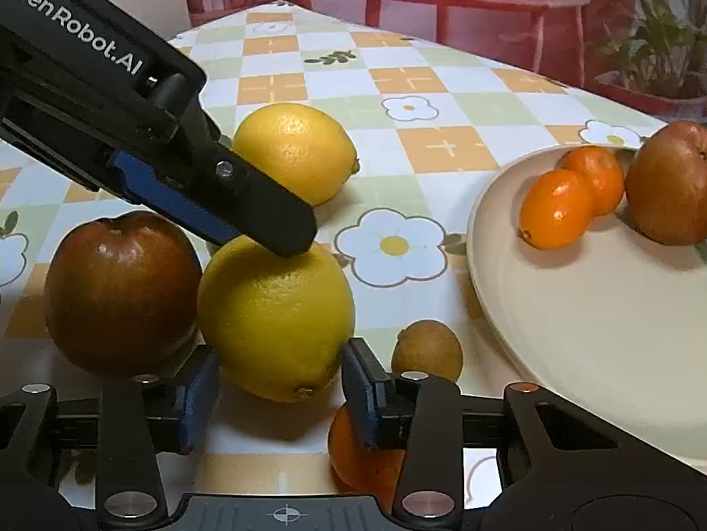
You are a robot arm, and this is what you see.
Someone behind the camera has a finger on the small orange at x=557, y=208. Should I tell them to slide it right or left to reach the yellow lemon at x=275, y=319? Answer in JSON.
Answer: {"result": "left"}
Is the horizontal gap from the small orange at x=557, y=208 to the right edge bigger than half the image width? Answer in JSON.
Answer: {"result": "no"}
